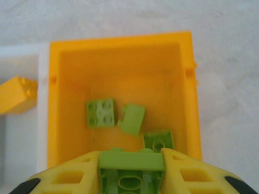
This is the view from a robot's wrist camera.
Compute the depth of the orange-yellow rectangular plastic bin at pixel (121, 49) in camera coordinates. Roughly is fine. 14 cm
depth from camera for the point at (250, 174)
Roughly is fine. 19 cm
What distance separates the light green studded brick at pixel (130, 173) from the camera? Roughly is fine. 8 cm
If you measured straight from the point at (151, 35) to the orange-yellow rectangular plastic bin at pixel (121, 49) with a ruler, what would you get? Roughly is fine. 3 cm
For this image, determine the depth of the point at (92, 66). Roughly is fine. 18 cm
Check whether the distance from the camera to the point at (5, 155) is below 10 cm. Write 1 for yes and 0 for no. 0
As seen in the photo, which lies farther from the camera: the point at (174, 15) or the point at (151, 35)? The point at (174, 15)
